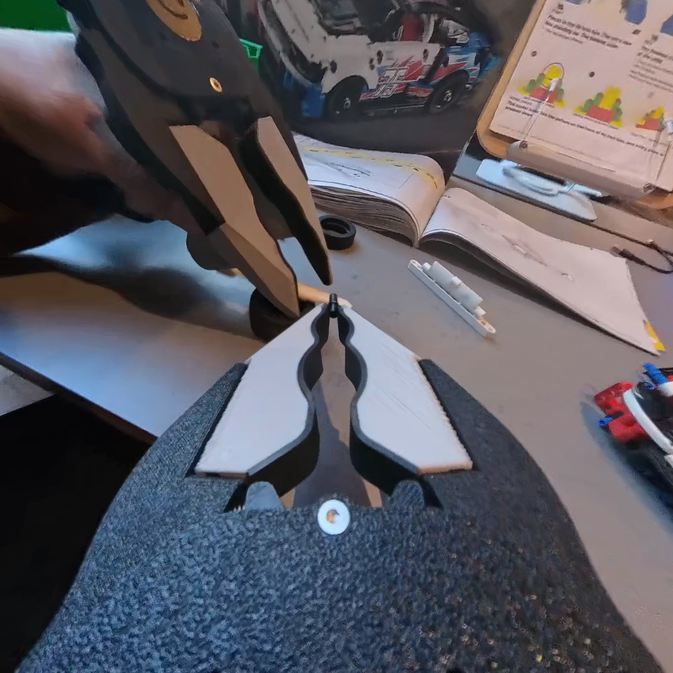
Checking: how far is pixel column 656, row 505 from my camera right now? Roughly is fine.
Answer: around 7 in
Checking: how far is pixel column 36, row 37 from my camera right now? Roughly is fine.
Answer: around 5 in
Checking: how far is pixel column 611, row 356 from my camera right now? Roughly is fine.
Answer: around 10 in
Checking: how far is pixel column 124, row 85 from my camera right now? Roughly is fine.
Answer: around 4 in
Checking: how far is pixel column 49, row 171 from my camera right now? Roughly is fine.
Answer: around 6 in
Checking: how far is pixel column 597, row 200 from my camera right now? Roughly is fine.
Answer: around 27 in
